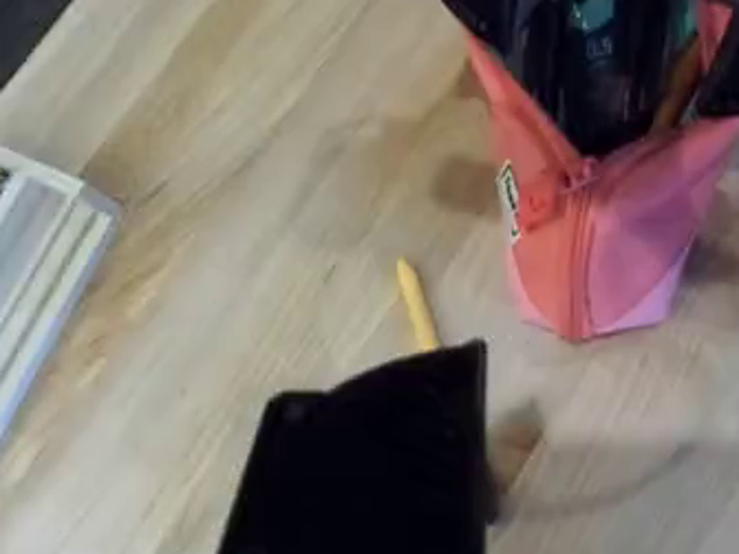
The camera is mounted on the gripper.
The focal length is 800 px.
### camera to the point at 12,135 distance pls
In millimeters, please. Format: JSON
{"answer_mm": 542}

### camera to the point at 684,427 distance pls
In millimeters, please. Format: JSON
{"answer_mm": 373}

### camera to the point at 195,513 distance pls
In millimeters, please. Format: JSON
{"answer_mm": 434}

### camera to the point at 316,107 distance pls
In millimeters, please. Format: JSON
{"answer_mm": 485}

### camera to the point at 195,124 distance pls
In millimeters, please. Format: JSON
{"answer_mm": 505}

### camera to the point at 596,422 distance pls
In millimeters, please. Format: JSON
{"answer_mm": 386}

